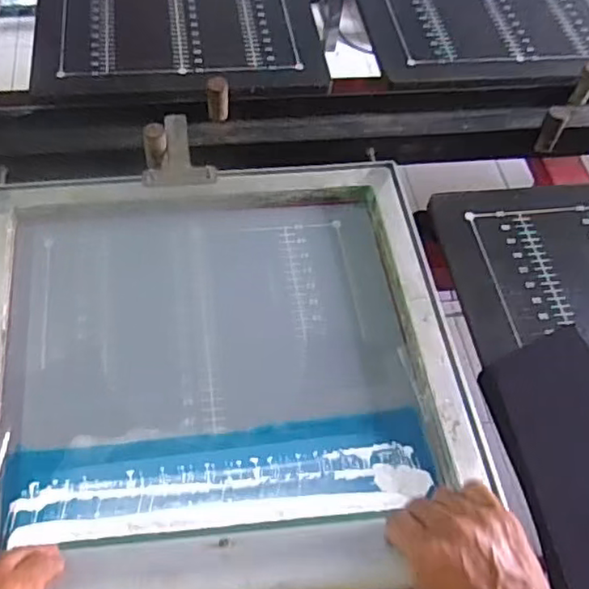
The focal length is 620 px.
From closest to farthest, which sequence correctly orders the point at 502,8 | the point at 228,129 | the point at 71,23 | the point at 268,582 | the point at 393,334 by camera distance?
the point at 268,582 → the point at 393,334 → the point at 228,129 → the point at 71,23 → the point at 502,8

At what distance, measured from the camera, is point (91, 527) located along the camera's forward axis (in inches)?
19.79

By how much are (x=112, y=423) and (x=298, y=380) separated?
179 mm

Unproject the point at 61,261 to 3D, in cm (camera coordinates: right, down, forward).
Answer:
(-24.6, -3.4, 64.0)

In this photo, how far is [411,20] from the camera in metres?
0.919

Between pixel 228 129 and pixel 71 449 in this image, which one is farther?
pixel 228 129

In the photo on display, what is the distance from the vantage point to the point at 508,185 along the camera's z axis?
769 mm

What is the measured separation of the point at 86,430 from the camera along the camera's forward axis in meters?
0.549

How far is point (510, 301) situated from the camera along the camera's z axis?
0.678 meters

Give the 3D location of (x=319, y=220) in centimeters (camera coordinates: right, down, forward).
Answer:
(2.7, -8.3, 70.8)

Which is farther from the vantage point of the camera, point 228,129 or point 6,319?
point 228,129

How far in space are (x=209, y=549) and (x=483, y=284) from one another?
409 mm

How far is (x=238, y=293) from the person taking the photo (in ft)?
2.093

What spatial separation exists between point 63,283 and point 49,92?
0.290 m

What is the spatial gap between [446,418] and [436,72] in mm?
499

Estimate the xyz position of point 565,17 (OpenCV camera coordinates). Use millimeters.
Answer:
(394, -405, 956)

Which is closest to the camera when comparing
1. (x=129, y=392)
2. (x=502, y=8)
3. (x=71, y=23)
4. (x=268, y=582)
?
(x=268, y=582)

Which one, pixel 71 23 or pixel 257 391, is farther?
pixel 71 23

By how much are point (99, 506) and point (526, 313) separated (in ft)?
1.534

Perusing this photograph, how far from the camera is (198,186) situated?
0.690 m

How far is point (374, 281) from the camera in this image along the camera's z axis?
67.2cm

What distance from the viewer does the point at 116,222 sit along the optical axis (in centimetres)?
66.6

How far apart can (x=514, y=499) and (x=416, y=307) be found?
0.646 ft
